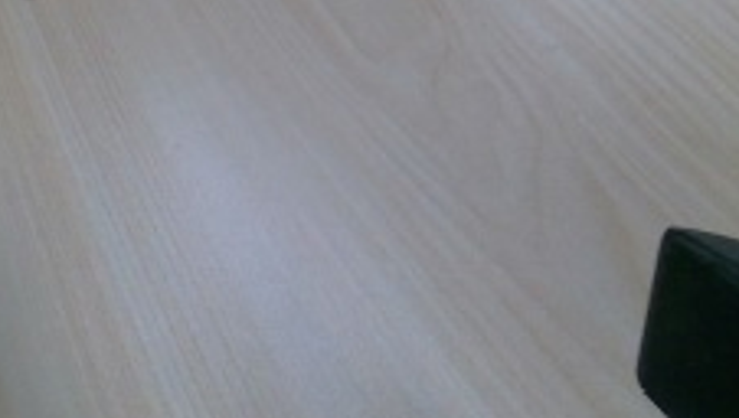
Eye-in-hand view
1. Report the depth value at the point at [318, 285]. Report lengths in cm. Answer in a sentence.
In camera coordinates, the point at [318, 285] has a depth of 16.9 cm.
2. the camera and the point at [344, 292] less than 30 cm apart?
Yes
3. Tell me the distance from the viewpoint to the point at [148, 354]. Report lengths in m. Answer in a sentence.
The range from the camera to the point at [148, 354] is 0.156 m.
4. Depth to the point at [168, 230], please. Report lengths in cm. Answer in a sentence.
Measured from the camera, the point at [168, 230] is 17.3 cm away.
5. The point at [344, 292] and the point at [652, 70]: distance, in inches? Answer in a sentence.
A string stretched from the point at [344, 292] to the point at [652, 70] would measure 4.4 in.
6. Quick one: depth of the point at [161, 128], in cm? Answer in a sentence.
The distance from the camera to the point at [161, 128] is 19.0 cm.
